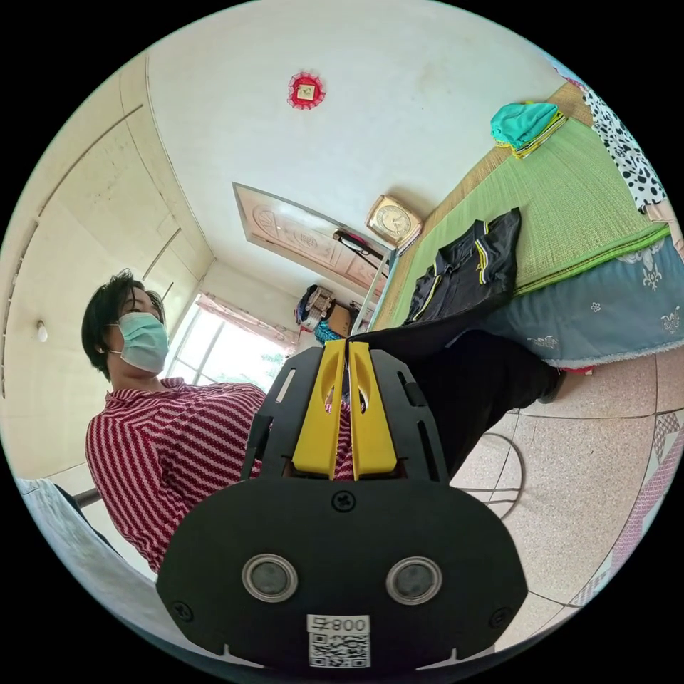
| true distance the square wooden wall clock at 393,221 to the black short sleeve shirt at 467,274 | 0.919 m |
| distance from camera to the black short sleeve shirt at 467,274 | 0.452 m |
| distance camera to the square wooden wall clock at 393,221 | 1.120 m |
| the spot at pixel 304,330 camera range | 2.996 m |
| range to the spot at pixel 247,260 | 2.617 m |
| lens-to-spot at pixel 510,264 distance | 0.293 m |
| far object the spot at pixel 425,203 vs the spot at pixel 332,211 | The spot at pixel 332,211 |
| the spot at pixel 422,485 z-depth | 0.047 m |
